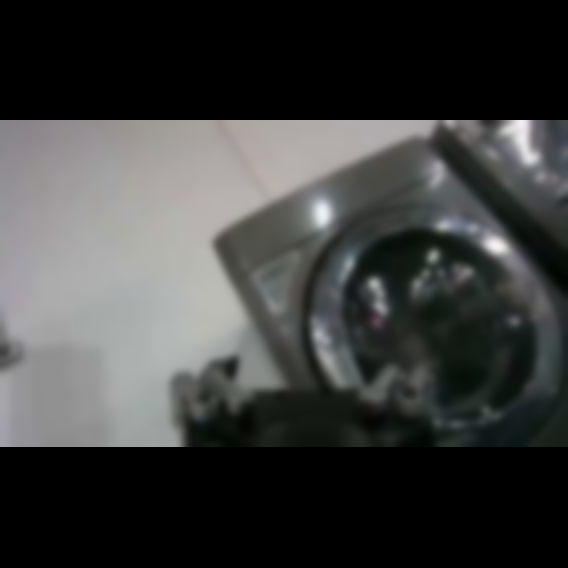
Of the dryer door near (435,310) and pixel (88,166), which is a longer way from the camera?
Pixel (88,166) is deeper.
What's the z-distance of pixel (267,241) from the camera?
The depth is 0.736 m.
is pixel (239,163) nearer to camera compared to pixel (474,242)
no
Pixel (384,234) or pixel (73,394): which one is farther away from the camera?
My answer is pixel (73,394).
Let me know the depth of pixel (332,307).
That's 0.668 m.
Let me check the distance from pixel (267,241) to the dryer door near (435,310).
That's roughly 0.434 m.
